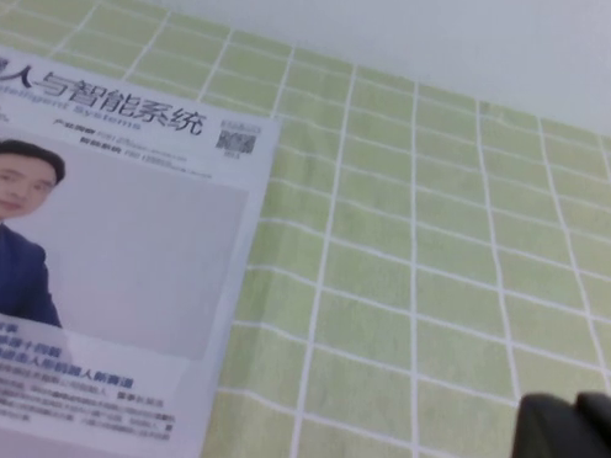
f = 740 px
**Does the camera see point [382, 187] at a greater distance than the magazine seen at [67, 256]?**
yes

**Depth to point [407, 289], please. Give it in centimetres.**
37.9 cm.

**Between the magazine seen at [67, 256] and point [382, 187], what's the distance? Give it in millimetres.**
It comes to 201 mm.

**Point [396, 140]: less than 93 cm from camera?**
yes

